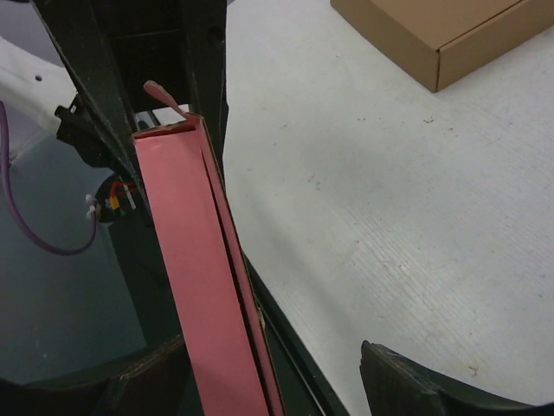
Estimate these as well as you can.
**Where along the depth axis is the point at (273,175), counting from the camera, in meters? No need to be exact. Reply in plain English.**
The point at (273,175) sits about 0.43 m away.

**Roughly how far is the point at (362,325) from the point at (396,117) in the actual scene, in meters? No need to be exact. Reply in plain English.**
I'd say 0.24 m.

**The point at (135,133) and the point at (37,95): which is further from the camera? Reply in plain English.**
The point at (37,95) is farther.

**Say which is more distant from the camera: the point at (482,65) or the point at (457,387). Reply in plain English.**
That's the point at (482,65).

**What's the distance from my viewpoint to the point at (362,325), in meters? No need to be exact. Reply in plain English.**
Estimated at 0.32 m.

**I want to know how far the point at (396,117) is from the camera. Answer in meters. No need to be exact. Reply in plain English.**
Maybe 0.41 m.

